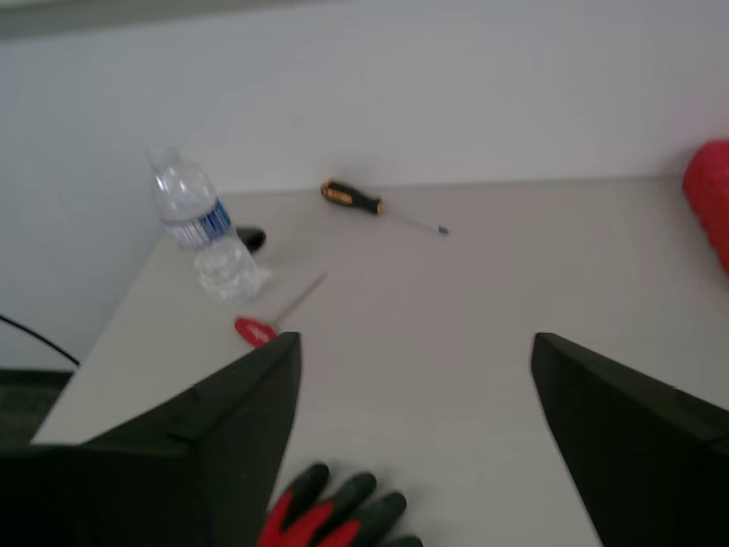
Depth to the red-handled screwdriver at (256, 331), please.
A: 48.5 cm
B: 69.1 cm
A
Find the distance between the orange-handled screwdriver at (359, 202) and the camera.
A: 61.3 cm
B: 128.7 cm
A
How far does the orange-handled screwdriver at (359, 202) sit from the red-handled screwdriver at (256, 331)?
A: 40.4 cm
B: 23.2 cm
B
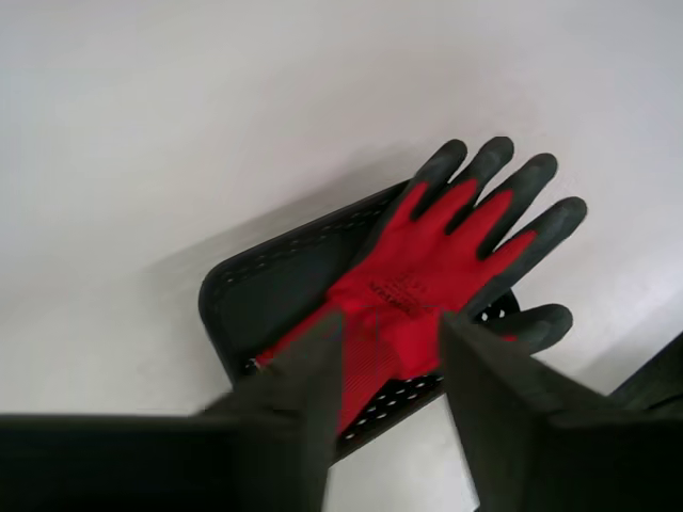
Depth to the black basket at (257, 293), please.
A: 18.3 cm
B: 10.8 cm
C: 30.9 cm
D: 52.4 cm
C
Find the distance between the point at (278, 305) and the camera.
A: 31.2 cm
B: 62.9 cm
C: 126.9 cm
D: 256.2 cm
A
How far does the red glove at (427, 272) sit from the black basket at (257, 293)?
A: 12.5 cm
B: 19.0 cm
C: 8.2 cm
A
